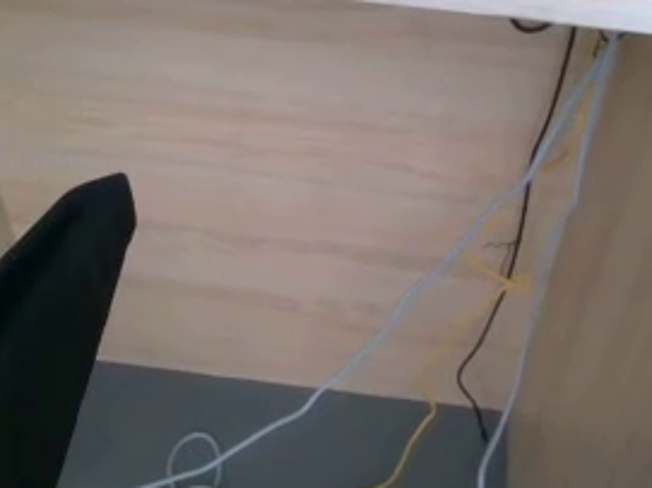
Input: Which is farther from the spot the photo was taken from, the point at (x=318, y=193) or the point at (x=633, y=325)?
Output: The point at (x=318, y=193)
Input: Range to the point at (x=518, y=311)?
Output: 1039 millimetres
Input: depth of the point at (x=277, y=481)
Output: 1155 millimetres
